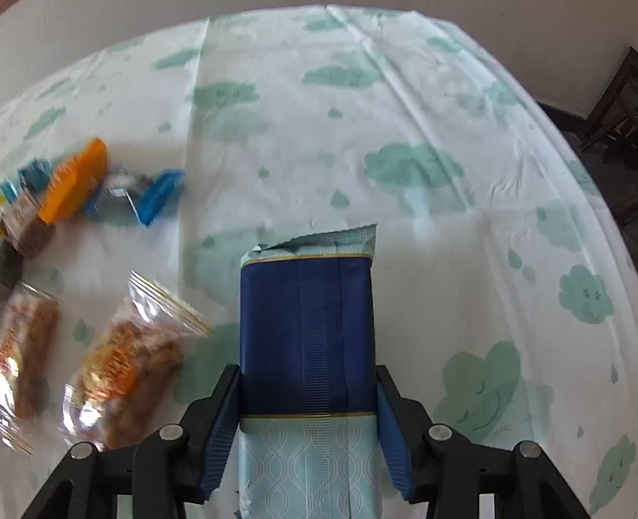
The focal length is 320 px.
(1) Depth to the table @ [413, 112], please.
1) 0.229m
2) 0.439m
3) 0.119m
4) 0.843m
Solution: 1
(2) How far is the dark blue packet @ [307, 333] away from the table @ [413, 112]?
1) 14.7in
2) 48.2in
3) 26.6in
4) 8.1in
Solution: 4
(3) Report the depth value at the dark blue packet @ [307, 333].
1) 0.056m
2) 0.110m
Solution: 2
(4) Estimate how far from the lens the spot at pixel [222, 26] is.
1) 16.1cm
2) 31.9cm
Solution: 2
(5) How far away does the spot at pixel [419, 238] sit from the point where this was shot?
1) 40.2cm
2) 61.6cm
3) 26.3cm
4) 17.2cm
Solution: 4
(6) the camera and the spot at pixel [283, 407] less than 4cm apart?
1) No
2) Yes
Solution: 1
